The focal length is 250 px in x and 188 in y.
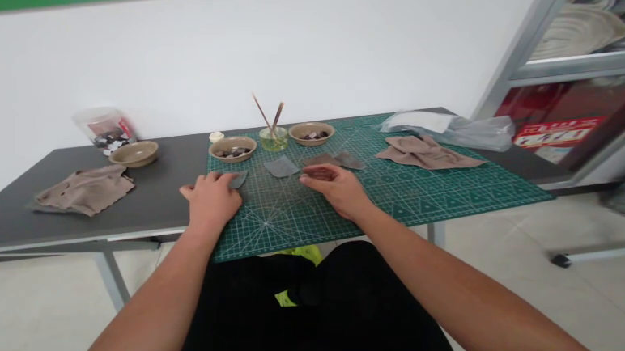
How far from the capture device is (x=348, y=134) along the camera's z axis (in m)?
0.68

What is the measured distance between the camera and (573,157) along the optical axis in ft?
5.08

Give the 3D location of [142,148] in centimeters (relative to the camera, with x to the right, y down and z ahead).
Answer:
(-42.5, -8.7, 57.0)

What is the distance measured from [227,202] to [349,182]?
20.5 cm

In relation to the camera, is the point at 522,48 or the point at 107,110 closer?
the point at 107,110

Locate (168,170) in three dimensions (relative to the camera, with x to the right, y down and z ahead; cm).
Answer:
(-37.4, -1.4, 60.9)

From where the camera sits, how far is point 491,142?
599 millimetres

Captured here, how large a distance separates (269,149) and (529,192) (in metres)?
0.51

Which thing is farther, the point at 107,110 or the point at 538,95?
the point at 538,95

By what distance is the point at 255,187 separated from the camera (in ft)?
1.67

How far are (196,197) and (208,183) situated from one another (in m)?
0.04

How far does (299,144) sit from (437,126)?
1.116 ft

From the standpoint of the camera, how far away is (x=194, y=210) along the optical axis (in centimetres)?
40.9

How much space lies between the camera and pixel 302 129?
64.4 centimetres

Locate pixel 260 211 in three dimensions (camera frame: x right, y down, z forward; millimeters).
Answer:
(-97, 85, 464)

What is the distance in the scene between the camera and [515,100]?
1.38m

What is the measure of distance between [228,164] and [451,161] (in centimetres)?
48.1

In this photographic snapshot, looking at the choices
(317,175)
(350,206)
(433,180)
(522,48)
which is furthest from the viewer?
(522,48)

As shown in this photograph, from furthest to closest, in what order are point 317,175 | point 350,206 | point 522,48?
point 522,48 > point 317,175 > point 350,206

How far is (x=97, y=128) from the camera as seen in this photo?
603 millimetres

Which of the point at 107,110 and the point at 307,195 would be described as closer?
the point at 307,195

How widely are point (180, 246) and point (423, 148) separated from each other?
0.52 m

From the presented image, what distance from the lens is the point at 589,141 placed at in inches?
58.66
